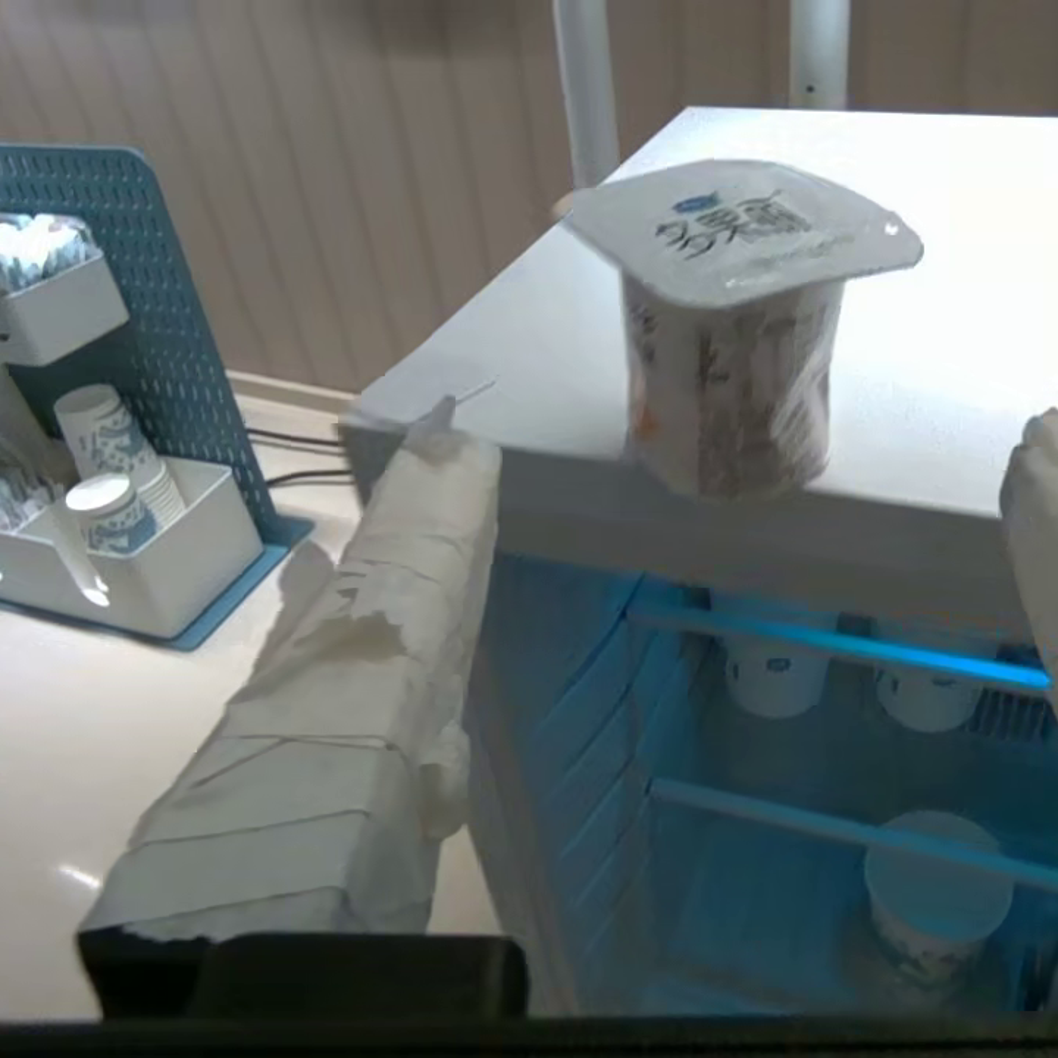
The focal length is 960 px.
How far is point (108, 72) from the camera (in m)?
1.049
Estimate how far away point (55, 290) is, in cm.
78.2
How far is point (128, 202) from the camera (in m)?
0.783
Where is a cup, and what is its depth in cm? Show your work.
Pixel: (115, 516)
Opposite edges: (94, 478), (132, 553)
Size in pixels = √((132 − 94)² + (553 − 478)²) = 84 px
Actual size ≈ 7.4 cm
Distance = focal length × actual size ÷ size in pixels = 960 × 7.4 ÷ 84 = 84.6 cm
